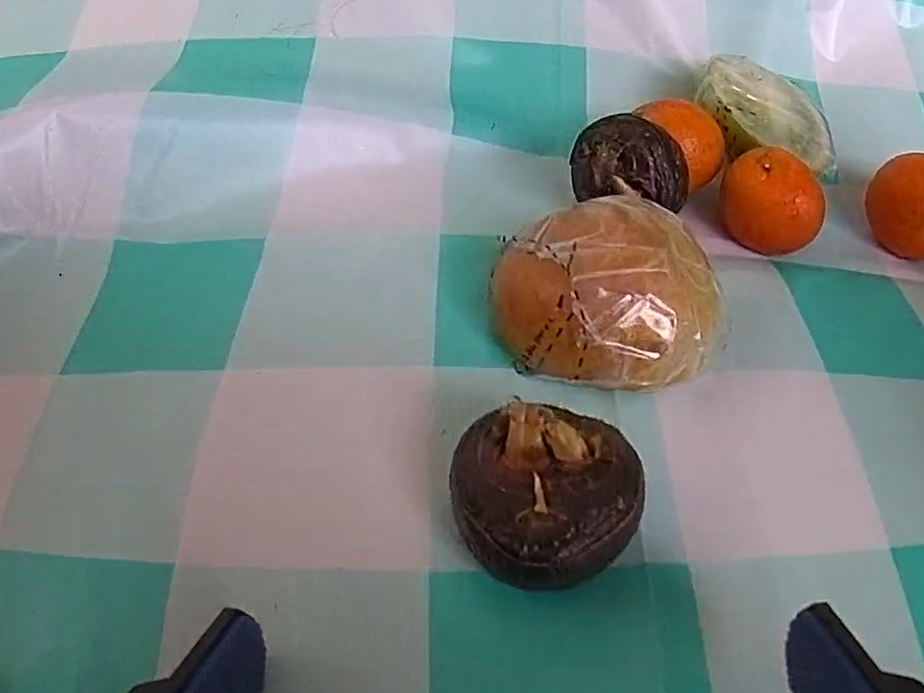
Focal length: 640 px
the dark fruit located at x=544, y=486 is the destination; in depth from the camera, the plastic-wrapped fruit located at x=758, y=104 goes closer
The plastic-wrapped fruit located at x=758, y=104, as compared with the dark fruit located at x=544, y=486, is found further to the right in the image.
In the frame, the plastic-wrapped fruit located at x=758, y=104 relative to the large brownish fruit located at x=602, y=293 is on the right.
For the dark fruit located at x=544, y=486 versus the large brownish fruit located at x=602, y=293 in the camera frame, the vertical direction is down.
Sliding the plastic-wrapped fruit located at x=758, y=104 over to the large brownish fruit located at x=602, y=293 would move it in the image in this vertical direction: down.
